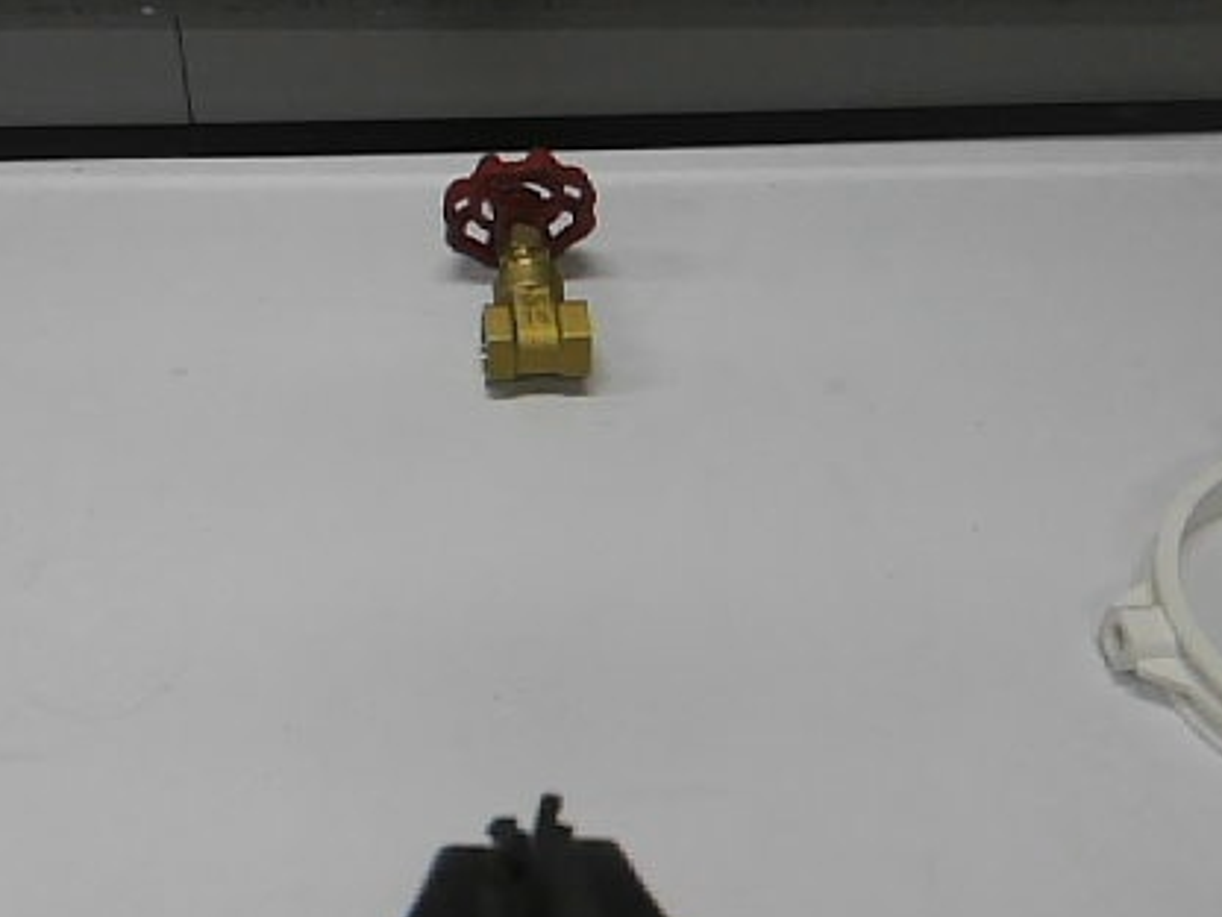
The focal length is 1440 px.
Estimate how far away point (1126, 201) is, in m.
0.54
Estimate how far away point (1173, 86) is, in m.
0.57
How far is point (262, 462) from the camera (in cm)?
44.5
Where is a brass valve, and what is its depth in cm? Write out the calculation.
Location: (521, 210)
Edges: (518, 160), (527, 378)
Size in the image = √((527 − 518)² + (378 − 160)²) = 218 px
Physical size ≈ 7.3 cm
Distance = focal length × physical size ÷ size in the image = 1440 × 7.3 ÷ 218 = 48.2 cm
